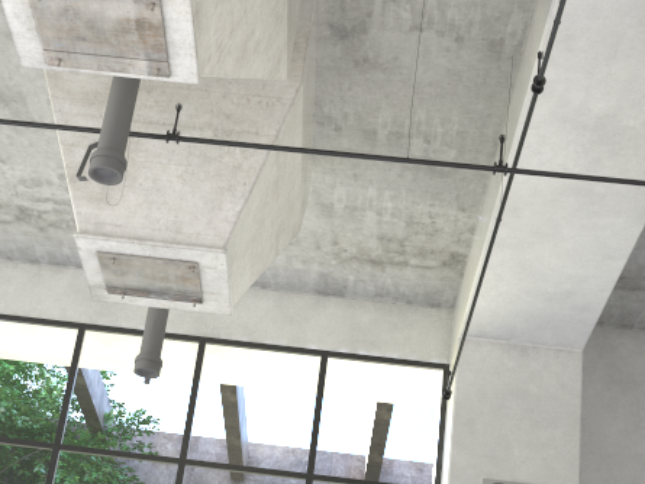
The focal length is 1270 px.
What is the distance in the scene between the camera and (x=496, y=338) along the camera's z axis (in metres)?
14.5

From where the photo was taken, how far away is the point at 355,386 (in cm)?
3073

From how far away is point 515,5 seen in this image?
35.5 ft

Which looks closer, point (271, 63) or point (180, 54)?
point (180, 54)

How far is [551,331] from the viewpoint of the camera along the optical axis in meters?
14.2

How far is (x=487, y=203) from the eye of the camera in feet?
42.3

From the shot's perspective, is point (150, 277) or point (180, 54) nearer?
point (180, 54)

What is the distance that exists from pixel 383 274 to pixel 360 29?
4.40m

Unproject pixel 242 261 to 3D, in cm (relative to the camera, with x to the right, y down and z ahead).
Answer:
(-63, 16, 1010)

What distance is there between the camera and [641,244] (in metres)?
13.9

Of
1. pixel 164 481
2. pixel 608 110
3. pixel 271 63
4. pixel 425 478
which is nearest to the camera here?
pixel 271 63

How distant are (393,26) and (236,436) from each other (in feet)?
73.3

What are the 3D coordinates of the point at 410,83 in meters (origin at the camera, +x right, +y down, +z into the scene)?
(0.81, -1.45, 11.89)

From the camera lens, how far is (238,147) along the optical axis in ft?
30.4

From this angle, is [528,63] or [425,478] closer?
[528,63]

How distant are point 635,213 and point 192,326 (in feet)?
19.1

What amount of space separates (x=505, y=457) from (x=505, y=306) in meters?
1.65

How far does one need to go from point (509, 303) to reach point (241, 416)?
1946cm

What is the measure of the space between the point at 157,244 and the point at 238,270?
922 millimetres

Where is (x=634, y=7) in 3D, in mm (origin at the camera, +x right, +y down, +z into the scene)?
(2280, -1704, 9603)

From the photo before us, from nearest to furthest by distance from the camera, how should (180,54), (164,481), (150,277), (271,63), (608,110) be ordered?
1. (180,54)
2. (271,63)
3. (150,277)
4. (608,110)
5. (164,481)

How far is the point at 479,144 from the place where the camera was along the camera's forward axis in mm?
12601

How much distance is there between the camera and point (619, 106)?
10.6 m
